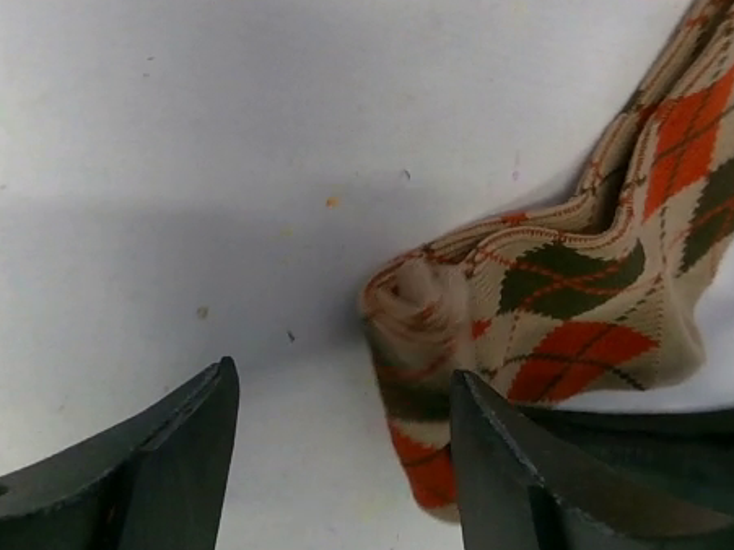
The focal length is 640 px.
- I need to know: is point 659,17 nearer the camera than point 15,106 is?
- no
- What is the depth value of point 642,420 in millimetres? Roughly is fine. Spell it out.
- one hundred seventy-seven millimetres
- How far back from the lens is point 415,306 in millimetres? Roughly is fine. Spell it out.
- one hundred seventy millimetres
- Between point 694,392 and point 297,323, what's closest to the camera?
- point 297,323
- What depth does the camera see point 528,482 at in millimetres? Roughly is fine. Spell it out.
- eighty-one millimetres
